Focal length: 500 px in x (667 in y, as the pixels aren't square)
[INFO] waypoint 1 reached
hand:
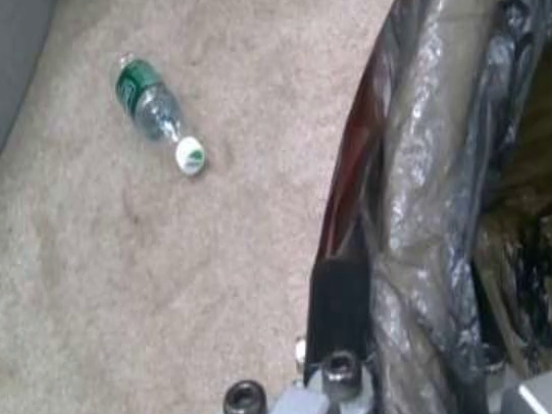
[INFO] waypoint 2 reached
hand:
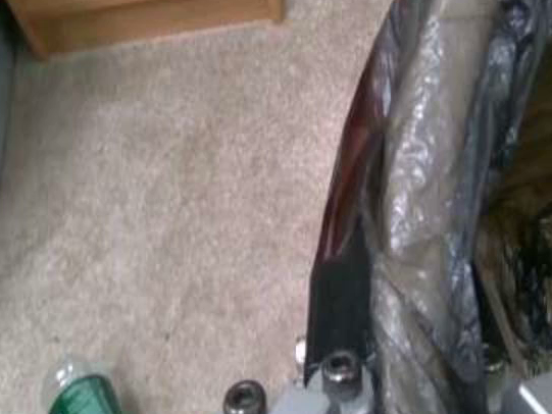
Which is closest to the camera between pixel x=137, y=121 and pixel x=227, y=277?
pixel x=227, y=277

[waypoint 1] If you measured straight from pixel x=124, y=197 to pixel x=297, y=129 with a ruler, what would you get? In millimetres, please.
242mm

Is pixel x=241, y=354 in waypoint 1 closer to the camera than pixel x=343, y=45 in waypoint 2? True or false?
true

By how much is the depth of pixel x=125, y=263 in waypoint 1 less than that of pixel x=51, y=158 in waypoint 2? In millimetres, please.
115mm

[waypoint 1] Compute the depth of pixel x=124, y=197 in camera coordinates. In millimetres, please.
705mm

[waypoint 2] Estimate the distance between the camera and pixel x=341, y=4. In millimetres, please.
786mm

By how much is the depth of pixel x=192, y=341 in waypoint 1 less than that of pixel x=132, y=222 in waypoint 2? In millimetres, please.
119mm

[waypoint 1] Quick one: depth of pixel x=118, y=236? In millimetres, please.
672mm

